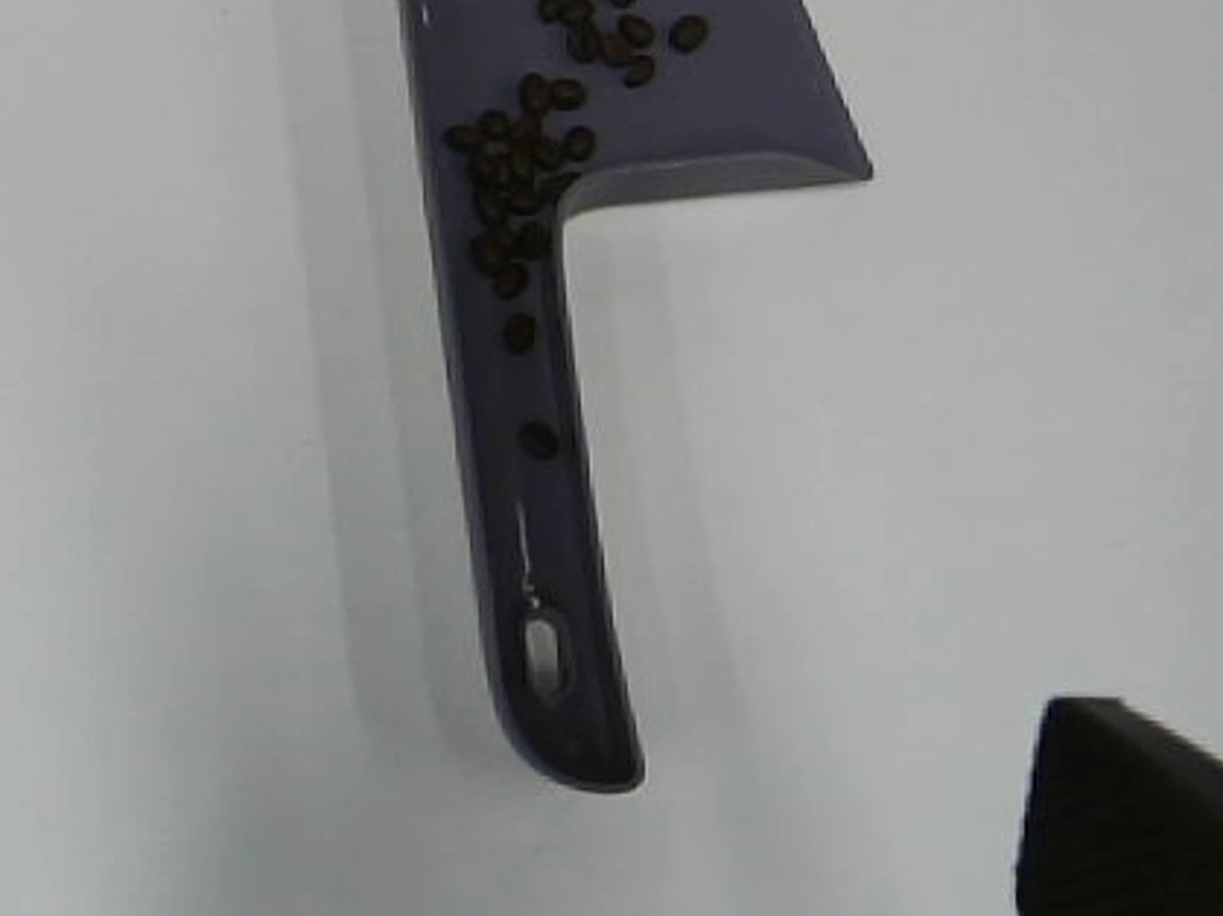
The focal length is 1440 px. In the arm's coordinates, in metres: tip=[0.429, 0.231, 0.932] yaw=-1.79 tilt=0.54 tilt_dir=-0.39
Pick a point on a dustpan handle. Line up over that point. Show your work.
Dustpan handle: pixel (561, 587)
Going straight down, the gripper lands at: (363, 722)
Gap right in the picture ≈ 0.048 m
Gap up in the picture ≈ 0.033 m
Picture right, in the arm's axes = (cos(yaw), sin(yaw)) = (cos(-1.79), sin(-1.79)) = (-0.217, -0.976)
Picture up, in the arm's axes = (-sin(yaw), cos(yaw)) = (0.976, -0.217)
Move = gap right × picture right + gap up × picture up = 0.048 × (-0.217, -0.976) + 0.033 × (0.976, -0.217) = (0.022, -0.054) m
New position = tip + move = (0.429, 0.231) + (0.022, -0.054) = (0.451, 0.177) m
Distance to move = √(0.022² + (-0.054)²) = 0.058 m
Lined up before moving (within 0.02 m)? 0.058 ≥ 0.02, so no
